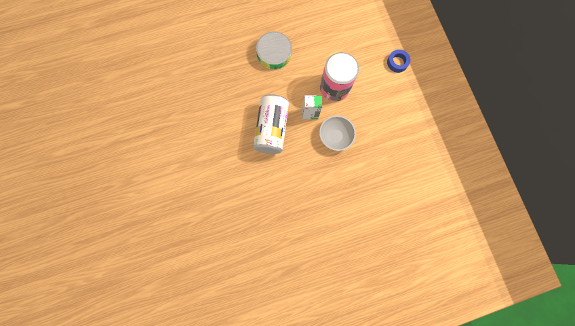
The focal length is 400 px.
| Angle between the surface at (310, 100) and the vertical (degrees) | 90° |
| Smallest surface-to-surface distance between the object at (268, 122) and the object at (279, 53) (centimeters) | 9 cm |
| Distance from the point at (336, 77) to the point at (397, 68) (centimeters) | 20 cm |
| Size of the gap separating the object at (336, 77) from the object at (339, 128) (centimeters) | 4 cm |
